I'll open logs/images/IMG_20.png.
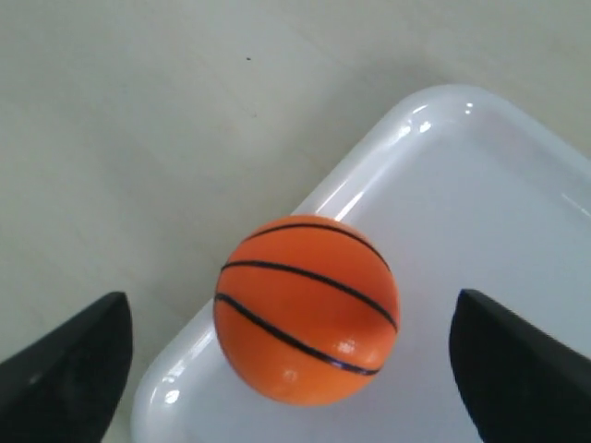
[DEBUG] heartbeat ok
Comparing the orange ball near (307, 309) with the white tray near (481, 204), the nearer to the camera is the orange ball.
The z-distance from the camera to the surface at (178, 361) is 179 millimetres.
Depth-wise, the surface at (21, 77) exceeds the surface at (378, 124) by 34 millimetres.
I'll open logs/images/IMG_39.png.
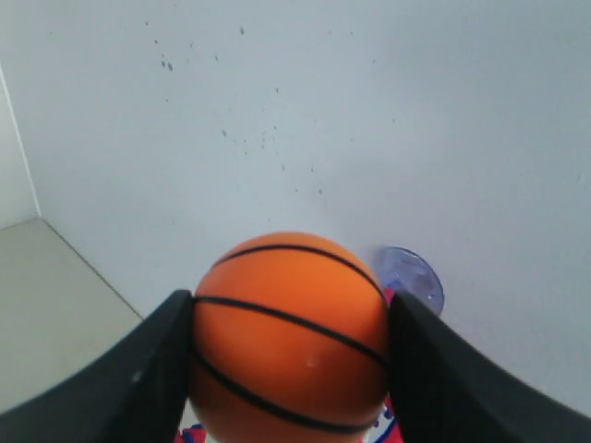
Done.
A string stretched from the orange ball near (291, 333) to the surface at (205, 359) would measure 21 millimetres.
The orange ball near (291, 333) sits 94 millimetres from the camera.
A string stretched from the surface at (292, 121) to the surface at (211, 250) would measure 167 millimetres.
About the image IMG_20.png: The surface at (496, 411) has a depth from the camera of 98 millimetres.
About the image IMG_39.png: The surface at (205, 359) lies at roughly 100 millimetres from the camera.
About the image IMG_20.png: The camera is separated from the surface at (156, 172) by 207 millimetres.
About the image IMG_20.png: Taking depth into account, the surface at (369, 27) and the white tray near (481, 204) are 95 millimetres apart.
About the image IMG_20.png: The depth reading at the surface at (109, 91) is 219 millimetres.
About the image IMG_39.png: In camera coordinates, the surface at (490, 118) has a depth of 174 millimetres.
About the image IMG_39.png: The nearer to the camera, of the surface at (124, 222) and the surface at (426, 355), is the surface at (426, 355).
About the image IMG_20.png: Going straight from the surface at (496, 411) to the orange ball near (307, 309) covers 49 millimetres.
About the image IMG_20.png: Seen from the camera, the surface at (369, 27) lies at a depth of 213 millimetres.
